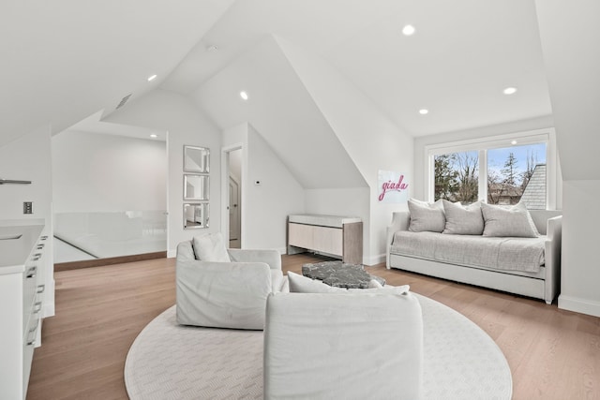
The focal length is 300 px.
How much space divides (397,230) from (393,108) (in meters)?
1.82

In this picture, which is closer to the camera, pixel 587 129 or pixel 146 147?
pixel 587 129

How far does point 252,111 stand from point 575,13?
3840mm

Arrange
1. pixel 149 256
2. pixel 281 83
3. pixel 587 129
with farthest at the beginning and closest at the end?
pixel 149 256 → pixel 281 83 → pixel 587 129

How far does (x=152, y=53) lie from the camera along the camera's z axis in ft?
8.71

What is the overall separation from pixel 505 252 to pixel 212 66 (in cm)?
432

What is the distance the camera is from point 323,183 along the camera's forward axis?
209 inches

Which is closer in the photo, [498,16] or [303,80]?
[498,16]

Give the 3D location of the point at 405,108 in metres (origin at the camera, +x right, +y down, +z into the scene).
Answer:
(1.54, -1.34, 4.46)

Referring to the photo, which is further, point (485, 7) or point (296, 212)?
point (296, 212)

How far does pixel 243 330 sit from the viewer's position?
235cm

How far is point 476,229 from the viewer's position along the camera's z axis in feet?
13.1

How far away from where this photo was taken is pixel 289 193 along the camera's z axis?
5.70 m

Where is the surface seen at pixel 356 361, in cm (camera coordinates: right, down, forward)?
(22, 63, 118)

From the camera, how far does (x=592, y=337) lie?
2.29 m

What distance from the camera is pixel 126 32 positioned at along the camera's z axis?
6.48ft

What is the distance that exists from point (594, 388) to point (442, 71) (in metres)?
3.13

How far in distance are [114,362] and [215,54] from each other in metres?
3.49

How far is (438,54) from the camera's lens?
3295 millimetres

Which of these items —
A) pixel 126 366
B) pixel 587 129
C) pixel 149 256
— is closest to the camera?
pixel 126 366

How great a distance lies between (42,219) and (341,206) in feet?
12.5

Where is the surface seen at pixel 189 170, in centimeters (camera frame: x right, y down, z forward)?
(-197, -52, 545)

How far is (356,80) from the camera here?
4.10 meters
